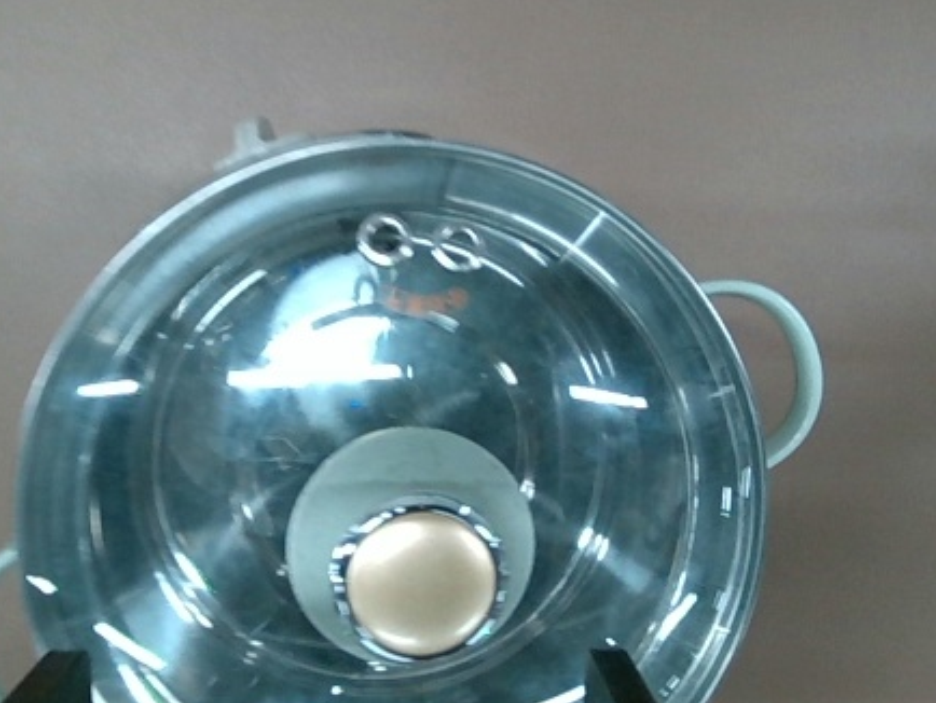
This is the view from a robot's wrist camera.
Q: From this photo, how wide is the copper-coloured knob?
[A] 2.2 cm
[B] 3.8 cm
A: B
